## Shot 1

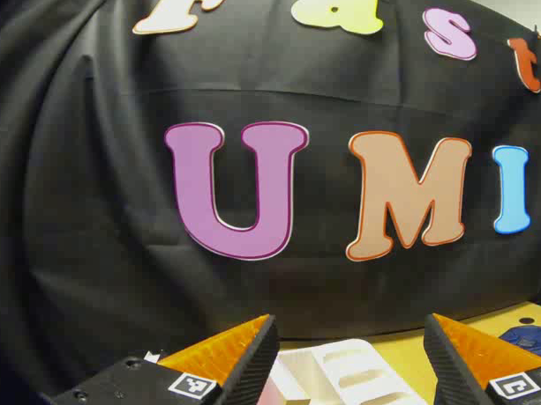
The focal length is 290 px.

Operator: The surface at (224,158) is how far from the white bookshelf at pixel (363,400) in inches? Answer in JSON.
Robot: {"result_in": 21.2}
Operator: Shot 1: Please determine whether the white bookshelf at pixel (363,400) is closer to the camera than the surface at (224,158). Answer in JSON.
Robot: {"result": true}
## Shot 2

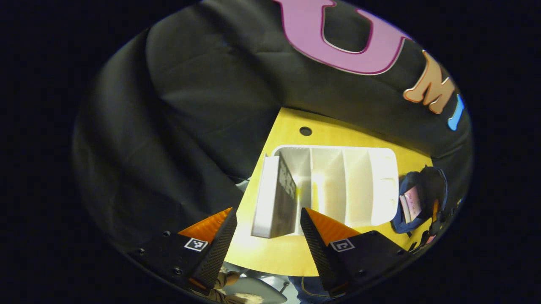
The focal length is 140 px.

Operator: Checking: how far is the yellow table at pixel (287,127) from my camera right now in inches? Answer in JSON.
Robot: {"result_in": 22.9}
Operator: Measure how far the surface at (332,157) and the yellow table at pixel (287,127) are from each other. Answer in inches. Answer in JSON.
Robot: {"result_in": 12.3}
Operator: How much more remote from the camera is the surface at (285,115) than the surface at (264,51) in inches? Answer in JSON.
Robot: {"result_in": 13.5}
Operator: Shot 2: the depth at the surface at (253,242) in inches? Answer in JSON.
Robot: {"result_in": 12.7}
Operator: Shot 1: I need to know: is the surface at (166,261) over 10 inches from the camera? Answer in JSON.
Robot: {"result": true}
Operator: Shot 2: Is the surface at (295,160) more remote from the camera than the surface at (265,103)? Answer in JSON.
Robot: {"result": false}
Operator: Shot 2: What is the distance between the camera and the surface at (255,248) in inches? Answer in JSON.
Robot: {"result_in": 12.1}
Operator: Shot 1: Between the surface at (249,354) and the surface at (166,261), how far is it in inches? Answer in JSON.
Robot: {"result_in": 22.6}
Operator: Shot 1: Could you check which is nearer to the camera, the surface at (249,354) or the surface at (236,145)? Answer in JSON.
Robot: {"result": "surface at (249,354)"}
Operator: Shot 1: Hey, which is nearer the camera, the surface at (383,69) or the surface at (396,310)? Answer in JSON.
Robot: {"result": "surface at (383,69)"}
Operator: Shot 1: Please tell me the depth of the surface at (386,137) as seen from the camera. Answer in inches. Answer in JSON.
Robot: {"result_in": 20.5}
